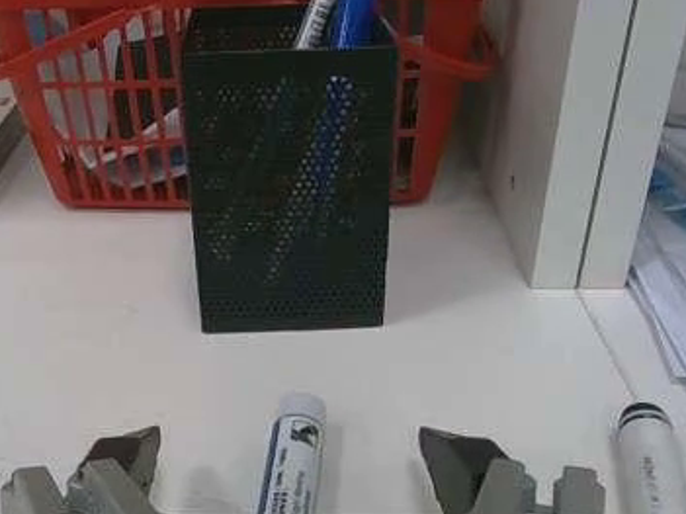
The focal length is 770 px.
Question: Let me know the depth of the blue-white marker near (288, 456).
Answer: Looks like 21.9 cm.

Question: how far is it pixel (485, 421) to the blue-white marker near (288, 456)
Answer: The distance is about 7.3 cm.

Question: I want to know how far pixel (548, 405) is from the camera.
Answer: I'd say 26.5 cm.

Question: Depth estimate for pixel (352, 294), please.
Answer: 29.5 cm from the camera.

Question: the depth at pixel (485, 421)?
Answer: Looks like 25.7 cm.

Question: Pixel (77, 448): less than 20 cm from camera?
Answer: no

